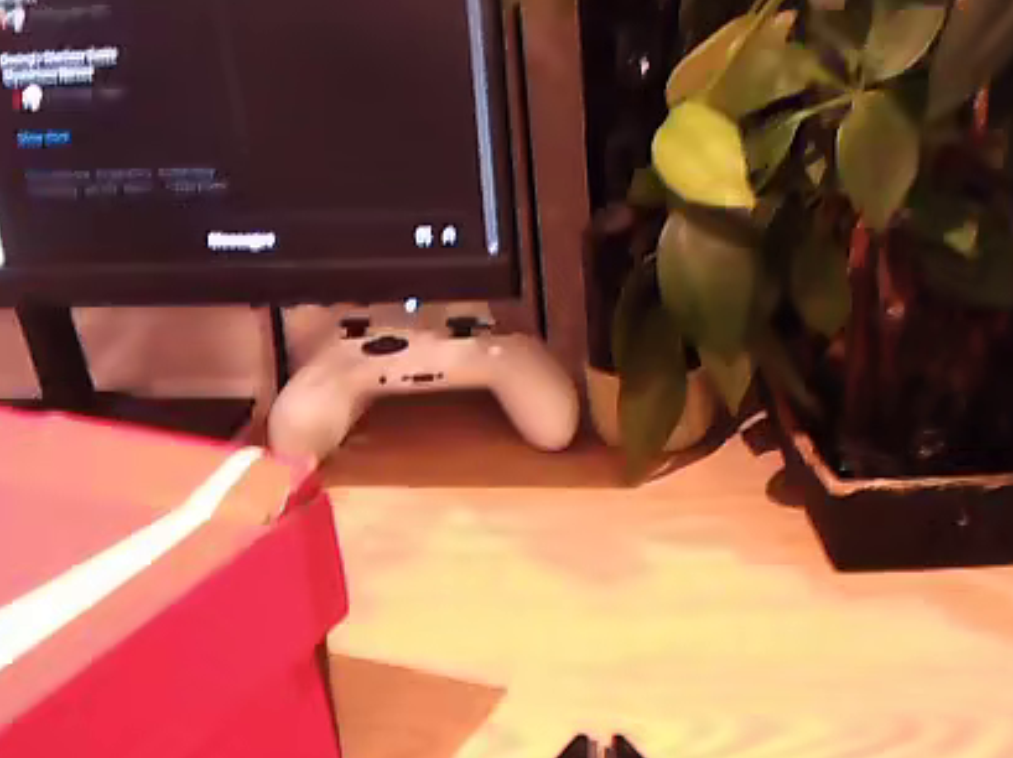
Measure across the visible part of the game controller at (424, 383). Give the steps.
True size ≈ 14.7 cm
Opposite edges: (283, 389), (568, 378)
Size in pixels = √((568 - 283)² + (389 - 378)²) = 285 px
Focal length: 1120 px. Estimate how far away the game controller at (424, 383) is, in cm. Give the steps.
Distance from the camera = focal length · true size / size in pixels = 1120 · 14.7 / 285 = 57.8 cm
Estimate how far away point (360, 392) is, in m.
0.587
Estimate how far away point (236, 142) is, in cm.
43.6
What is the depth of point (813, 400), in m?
0.486
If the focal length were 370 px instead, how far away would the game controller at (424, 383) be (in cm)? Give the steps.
Distance from the camera = focal length · true size / size in pixels = 370 · 14.7 / 285 = 19.1 cm
